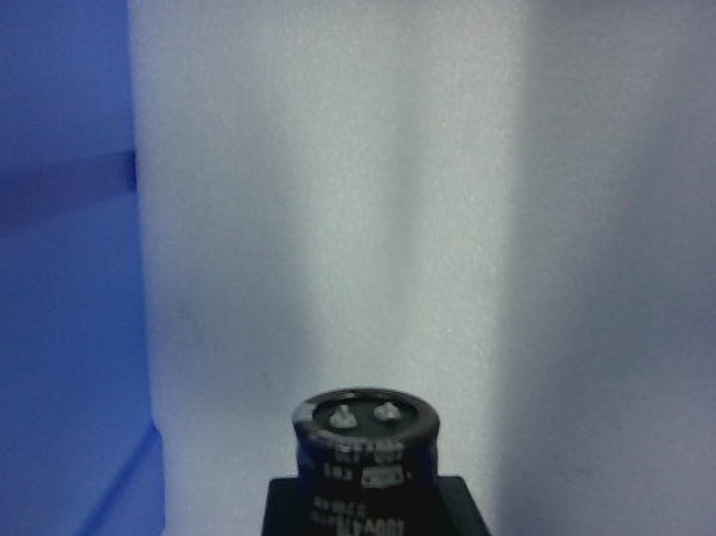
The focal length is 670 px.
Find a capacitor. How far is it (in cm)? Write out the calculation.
Location: (365, 452)
Endpoints: (302, 503), (427, 503)
Apparent size = 427 - 302 = 125 px
True size ≈ 2.4 cm
Depth = focal length × true size / apparent size = 670 × 2.4 / 125 = 12.9 cm
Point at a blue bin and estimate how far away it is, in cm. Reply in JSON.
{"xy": [6, 443], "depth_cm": 14.1}
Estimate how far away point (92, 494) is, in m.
0.18
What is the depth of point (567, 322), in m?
0.21
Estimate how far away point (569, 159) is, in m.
0.20
